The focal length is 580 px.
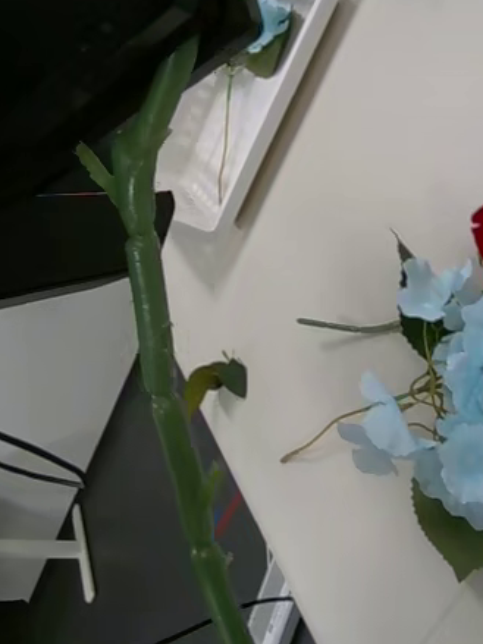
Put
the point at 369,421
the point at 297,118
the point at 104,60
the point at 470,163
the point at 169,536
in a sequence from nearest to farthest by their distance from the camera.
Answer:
1. the point at 104,60
2. the point at 369,421
3. the point at 470,163
4. the point at 297,118
5. the point at 169,536

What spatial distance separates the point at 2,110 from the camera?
11.8 cm

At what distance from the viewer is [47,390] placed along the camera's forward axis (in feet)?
9.50

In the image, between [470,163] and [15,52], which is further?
[470,163]

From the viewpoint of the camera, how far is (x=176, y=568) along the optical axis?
7.283 feet

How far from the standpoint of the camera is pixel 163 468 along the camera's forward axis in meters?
2.50

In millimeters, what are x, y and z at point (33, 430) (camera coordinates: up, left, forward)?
(-554, 1056, 2987)

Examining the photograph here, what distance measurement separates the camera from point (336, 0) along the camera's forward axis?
644 mm

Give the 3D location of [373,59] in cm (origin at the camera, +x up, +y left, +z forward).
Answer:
(27.4, -13.8, 59.5)

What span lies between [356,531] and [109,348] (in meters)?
2.56

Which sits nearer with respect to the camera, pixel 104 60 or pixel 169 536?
pixel 104 60

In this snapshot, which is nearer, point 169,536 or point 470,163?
point 470,163

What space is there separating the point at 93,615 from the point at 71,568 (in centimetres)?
44.4

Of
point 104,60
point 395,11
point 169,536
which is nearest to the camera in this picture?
point 104,60

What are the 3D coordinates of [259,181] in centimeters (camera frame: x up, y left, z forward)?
(18.1, -2.3, 74.3)

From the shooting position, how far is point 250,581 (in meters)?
1.80

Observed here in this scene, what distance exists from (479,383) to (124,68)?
27.6cm

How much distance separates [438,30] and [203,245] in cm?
42.9

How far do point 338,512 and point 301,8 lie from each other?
24.06 inches

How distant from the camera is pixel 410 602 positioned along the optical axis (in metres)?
0.40

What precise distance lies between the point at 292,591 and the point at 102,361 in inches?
100.02

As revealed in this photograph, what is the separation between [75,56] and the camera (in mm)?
112

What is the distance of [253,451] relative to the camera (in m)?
0.62
